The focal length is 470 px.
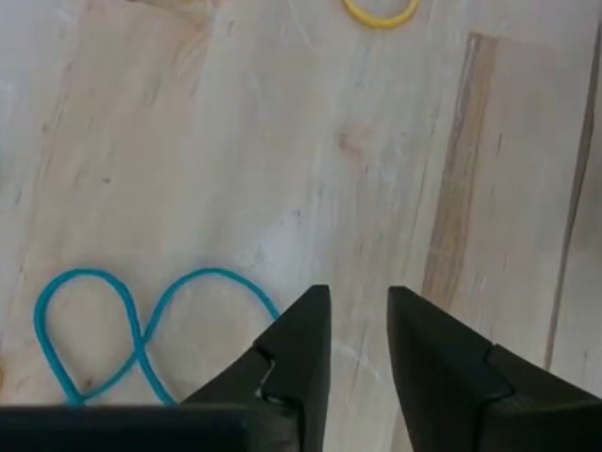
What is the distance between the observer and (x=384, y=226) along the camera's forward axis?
0.503 feet

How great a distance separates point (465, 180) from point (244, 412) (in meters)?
0.14

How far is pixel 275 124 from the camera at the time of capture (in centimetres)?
15.9

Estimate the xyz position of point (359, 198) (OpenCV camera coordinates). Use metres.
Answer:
(0.019, -0.009, 0.155)

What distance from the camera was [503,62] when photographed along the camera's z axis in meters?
0.16

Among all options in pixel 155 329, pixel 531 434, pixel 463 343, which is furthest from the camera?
pixel 155 329

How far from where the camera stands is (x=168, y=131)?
160 mm

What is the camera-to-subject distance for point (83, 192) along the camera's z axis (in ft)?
0.52

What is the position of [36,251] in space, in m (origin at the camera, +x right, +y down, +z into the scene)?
(-0.088, 0.009, 0.158)

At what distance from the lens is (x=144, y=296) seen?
155 mm

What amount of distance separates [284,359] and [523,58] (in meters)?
0.14

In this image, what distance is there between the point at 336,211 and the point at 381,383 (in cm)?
5.8

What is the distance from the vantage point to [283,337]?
7.6 cm

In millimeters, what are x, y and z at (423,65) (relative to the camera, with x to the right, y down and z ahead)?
(42, -55, 158)

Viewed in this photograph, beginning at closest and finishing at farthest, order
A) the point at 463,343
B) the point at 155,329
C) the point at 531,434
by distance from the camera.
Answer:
the point at 531,434 < the point at 463,343 < the point at 155,329

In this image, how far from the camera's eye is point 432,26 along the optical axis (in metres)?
0.16

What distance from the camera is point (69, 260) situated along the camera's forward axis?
0.517 feet

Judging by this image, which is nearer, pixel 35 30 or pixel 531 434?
pixel 531 434

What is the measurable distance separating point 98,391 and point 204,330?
39 mm

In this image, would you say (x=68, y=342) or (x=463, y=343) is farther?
(x=68, y=342)

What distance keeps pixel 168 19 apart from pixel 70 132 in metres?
0.05

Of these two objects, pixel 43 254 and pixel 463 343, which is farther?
pixel 43 254

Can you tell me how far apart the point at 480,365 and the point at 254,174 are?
106 mm
